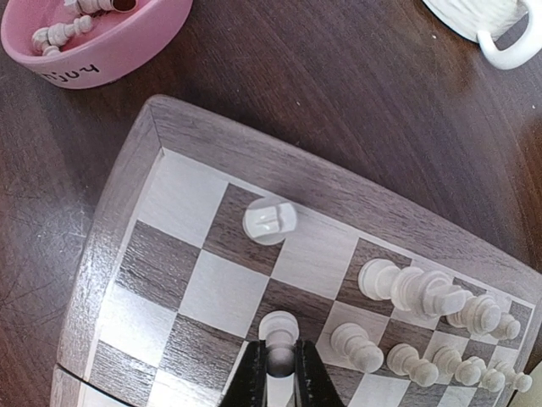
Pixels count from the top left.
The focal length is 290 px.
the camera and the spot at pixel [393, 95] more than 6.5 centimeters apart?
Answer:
yes
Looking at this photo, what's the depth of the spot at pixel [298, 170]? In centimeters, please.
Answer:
12.2 centimeters
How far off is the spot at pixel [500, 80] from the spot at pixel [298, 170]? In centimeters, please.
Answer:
20.8 centimeters
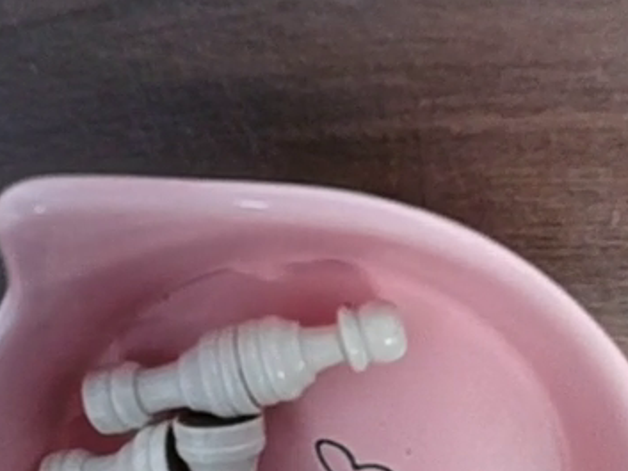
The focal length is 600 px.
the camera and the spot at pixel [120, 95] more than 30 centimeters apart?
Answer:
no
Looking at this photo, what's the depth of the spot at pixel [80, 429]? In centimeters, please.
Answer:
11.3 centimeters
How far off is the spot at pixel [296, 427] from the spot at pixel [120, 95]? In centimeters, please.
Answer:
8.1 centimeters
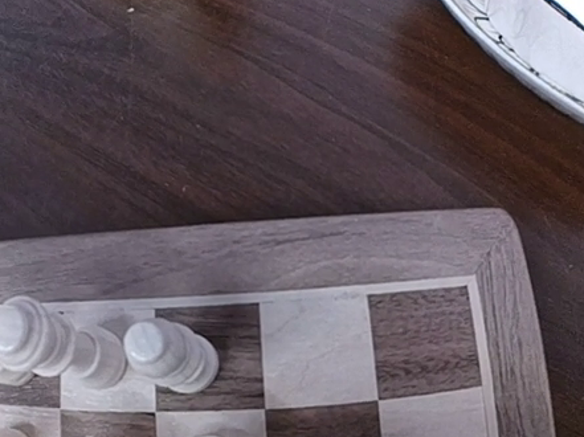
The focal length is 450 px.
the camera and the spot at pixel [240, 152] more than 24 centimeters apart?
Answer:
no
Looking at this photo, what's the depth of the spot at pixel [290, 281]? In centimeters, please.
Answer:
12.7 centimeters
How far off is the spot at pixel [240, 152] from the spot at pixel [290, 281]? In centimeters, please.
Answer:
6.7 centimeters
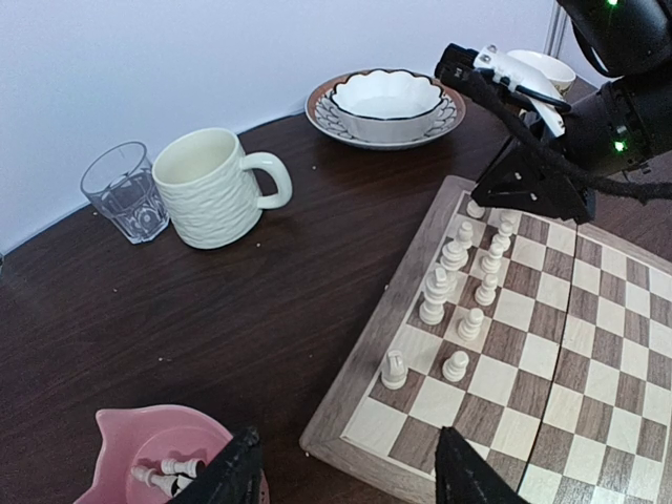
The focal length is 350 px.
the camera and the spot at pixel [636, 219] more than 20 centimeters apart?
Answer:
yes
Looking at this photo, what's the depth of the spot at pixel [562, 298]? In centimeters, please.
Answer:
25.2 centimeters
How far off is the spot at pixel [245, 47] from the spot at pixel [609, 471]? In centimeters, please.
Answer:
58.7 centimeters
